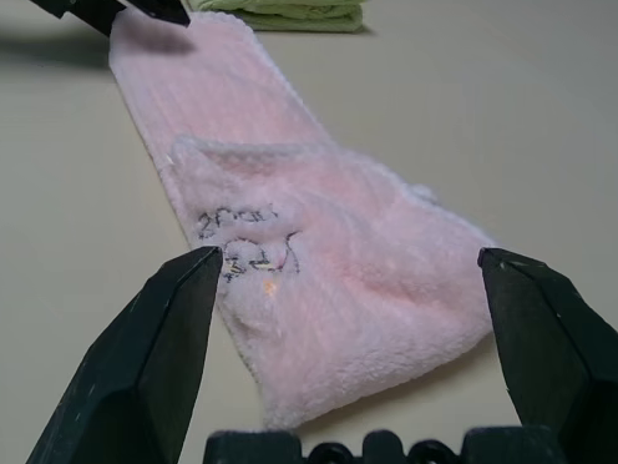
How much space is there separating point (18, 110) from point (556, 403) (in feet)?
1.068

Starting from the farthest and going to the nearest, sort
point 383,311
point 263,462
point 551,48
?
point 551,48 > point 383,311 > point 263,462

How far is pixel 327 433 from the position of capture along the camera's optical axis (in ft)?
0.607

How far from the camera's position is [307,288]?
0.212 metres

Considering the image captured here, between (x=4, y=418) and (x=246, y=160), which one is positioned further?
(x=246, y=160)

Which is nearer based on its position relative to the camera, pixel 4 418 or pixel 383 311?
pixel 4 418

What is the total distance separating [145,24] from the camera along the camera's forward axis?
0.381 m

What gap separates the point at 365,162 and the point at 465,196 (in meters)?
0.078

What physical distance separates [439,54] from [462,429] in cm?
41.6

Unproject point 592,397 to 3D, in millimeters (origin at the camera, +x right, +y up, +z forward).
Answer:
(45, -26, 78)

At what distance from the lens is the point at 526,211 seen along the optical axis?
32.2cm

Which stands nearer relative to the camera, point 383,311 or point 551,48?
point 383,311

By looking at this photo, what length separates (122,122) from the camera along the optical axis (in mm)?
307

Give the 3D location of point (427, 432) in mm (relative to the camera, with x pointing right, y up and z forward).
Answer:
(46, -78, 192)

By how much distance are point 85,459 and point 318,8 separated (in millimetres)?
486

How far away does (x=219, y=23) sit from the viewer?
0.405m

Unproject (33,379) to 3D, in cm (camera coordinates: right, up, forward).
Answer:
(-10.1, -5.4, 17.6)

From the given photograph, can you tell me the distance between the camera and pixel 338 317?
204 mm

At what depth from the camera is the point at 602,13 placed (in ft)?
2.635

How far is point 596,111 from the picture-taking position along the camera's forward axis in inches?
18.75

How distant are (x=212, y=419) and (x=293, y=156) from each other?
15.7cm

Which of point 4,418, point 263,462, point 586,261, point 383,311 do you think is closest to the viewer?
point 263,462

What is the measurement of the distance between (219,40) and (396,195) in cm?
21.6
